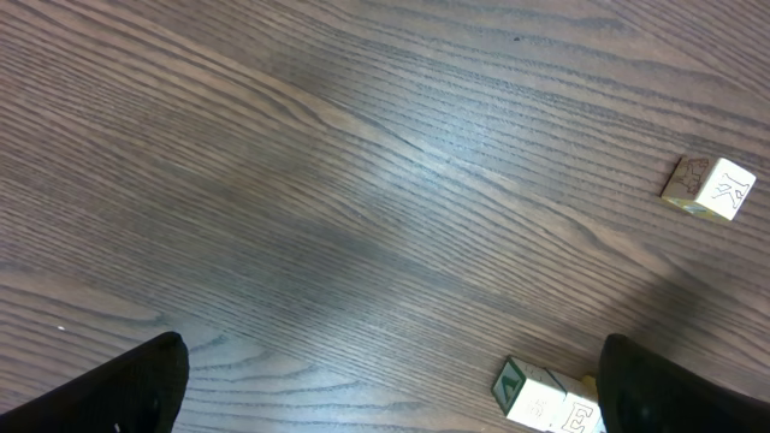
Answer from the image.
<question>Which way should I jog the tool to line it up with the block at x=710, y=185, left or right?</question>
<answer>right</answer>
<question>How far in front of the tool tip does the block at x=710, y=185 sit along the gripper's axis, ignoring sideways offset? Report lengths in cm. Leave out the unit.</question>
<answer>15.0</answer>
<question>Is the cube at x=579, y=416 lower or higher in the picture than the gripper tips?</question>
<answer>Lower</answer>
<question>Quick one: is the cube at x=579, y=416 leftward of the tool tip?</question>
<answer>Nope</answer>
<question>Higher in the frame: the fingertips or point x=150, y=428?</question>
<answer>The fingertips</answer>
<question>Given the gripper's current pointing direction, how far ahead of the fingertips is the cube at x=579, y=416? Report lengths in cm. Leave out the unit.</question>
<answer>9.9</answer>
